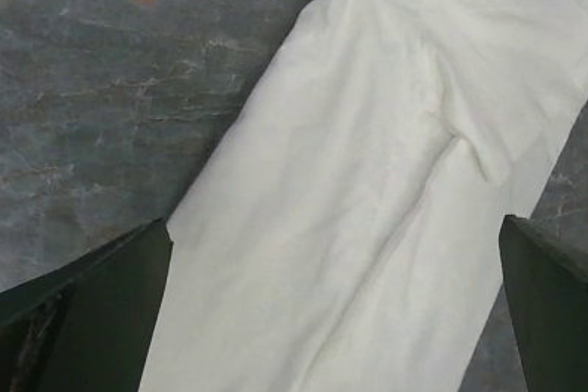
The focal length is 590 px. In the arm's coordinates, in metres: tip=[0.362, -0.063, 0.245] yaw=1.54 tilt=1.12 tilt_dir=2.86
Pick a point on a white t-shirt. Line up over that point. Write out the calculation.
White t-shirt: at (407, 175)
Spot straight below the gripper: (162, 251)
Gap right in the image ≈ 0.170 m
Gap up in the image ≈ 0.057 m
Image right, in the arm's axes = (cos(yaw), sin(yaw)) = (cos(1.54), sin(1.54)) = (0.031, 1.000)
Image up, in the arm's axes = (-sin(yaw), cos(yaw)) = (-1.000, 0.031)
Move = gap right × image right + gap up × image up = 0.170 × (0.031, 1.000) + 0.057 × (-1.000, 0.031) = (-0.052, 0.172) m
New position = tip + move = (0.362, -0.063) + (-0.052, 0.172) = (0.310, 0.109) m
Distance to move = √((-0.052)² + 0.172²) = 0.180 m
Lined up to begin with (within 0.02 m)? 0.180 ≥ 0.02, so no
